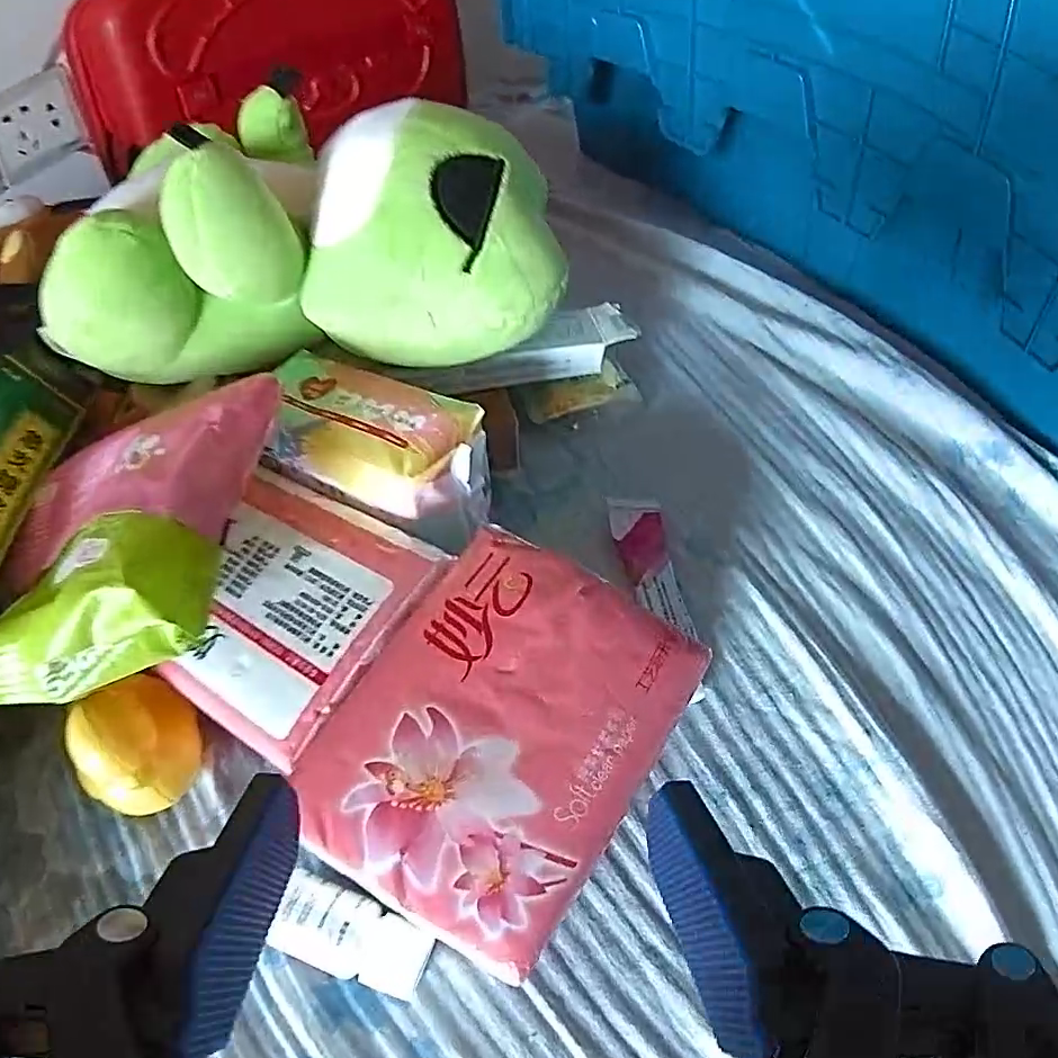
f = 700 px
> If the green frog plush were pushed sideways toward the image's middle, would it go right or left?
right
> Reading the image line by line, starting at the top like a page of text, which of the pink tissue pack or the green frog plush comes later?
the pink tissue pack
> The blue bin at (920, 133) never gets reached by a sideways scan starting at the image centre if the scan goes which way, left or right?
left
